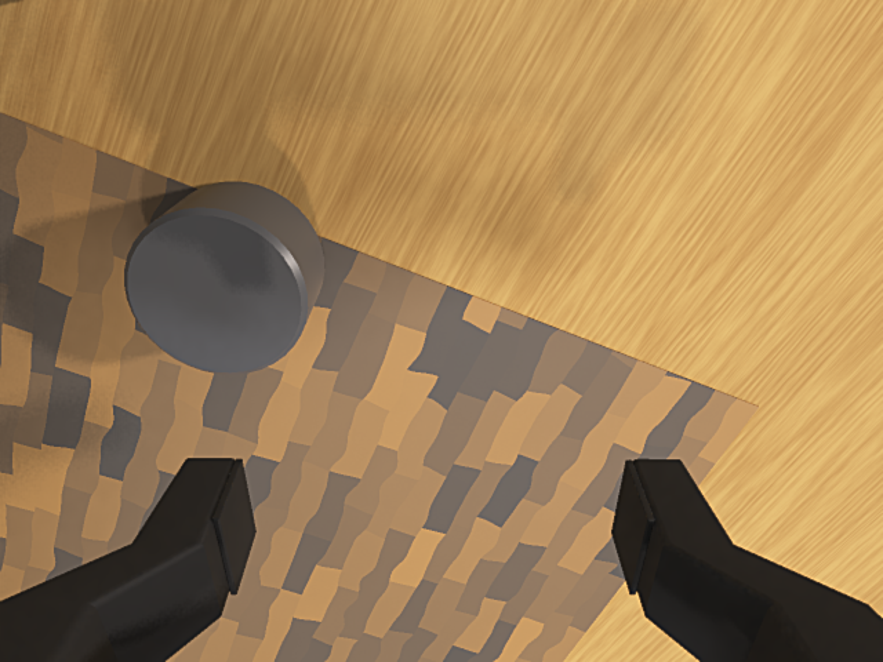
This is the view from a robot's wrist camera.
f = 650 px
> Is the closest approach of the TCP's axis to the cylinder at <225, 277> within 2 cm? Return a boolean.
false
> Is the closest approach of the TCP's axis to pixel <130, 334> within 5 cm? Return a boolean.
false
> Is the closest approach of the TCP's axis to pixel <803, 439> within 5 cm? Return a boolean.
false
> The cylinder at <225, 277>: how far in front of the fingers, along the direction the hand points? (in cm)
5 cm
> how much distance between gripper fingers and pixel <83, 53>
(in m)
0.14 m
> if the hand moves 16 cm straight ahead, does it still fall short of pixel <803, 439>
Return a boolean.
false
